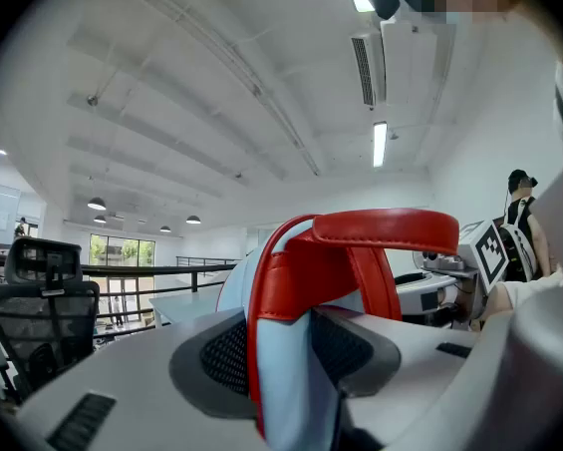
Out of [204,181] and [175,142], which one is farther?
[204,181]

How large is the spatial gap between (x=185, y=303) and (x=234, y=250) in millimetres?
5242

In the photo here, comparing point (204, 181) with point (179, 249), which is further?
point (179, 249)

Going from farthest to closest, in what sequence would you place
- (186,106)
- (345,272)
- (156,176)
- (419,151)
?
(156,176)
(419,151)
(186,106)
(345,272)

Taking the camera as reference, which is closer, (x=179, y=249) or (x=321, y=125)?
(x=321, y=125)

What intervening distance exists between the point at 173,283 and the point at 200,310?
8844 mm

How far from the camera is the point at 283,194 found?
17.326 feet

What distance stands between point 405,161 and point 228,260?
288.48 inches

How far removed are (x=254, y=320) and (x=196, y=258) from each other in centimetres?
857.6

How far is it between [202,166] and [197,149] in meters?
0.77

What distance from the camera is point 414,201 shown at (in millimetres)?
3219

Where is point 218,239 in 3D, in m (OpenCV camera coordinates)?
(-2.938, 0.662, 6.764)

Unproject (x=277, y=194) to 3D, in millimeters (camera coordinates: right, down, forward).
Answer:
(-149, -1141, 5395)

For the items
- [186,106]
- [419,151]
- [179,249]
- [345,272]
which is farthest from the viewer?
[179,249]

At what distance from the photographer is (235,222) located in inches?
246.95

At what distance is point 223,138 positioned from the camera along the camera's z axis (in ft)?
11.40

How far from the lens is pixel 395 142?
275.9 cm

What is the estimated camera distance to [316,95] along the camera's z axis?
212.4 centimetres

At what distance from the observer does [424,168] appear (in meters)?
3.15

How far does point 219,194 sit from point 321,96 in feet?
18.71

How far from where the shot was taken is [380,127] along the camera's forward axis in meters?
1.90

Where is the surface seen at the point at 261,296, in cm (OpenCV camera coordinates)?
(-1.4, 4.9, 9.6)

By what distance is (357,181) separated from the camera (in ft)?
13.38
